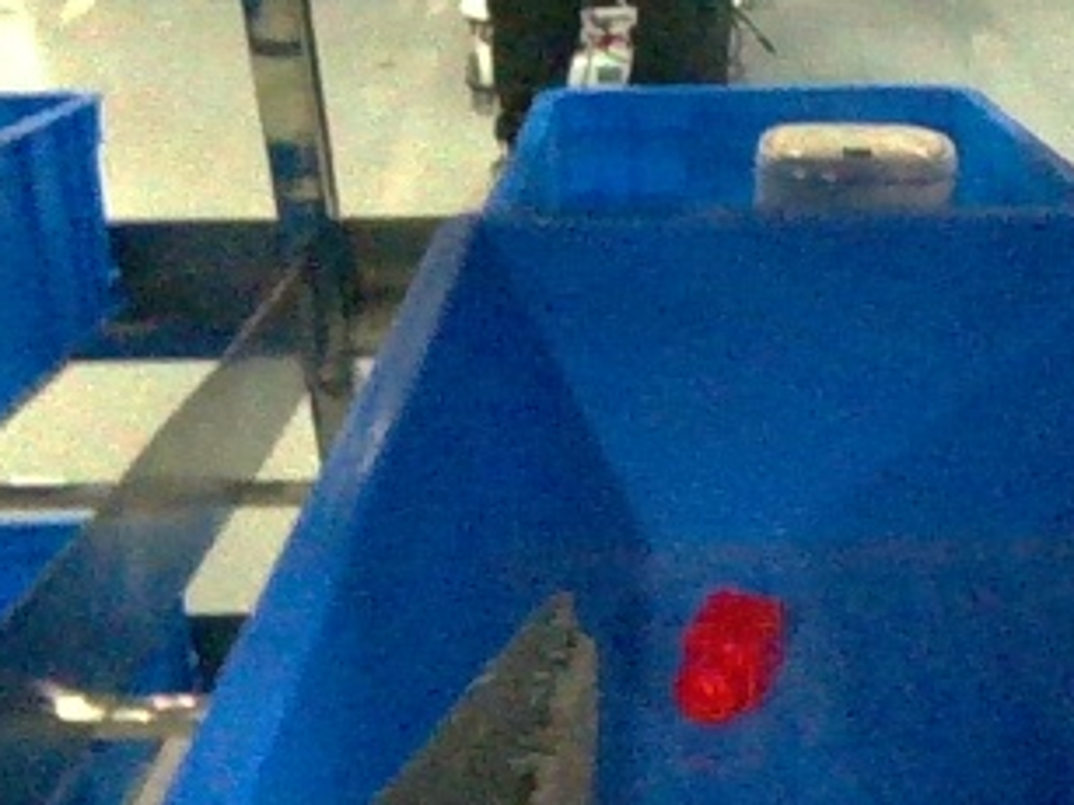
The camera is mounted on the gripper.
Question: Would a 3 centimetres slot accommodate the red block near (722, 656) widthwise? Return JSON.
Answer: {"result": false}

Question: What distance is the red block near (722, 656) from the camera at? (Unit: centimetres) Return JSON.
Answer: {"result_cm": 57}

